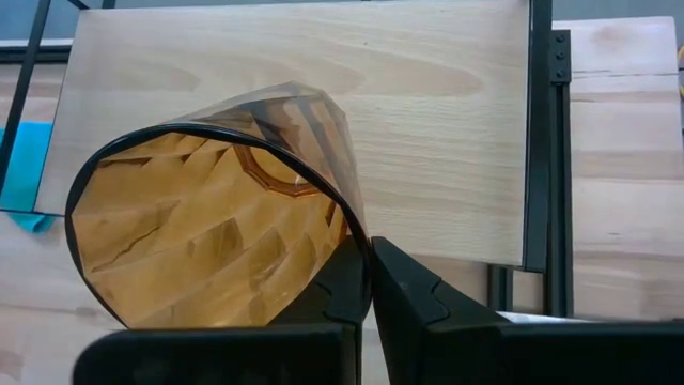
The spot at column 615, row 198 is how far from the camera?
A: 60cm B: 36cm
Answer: B
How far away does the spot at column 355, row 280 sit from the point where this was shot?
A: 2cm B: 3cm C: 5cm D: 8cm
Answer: D
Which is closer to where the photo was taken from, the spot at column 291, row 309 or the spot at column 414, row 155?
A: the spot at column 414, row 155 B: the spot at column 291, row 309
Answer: B
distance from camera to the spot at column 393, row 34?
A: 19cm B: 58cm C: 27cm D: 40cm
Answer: C
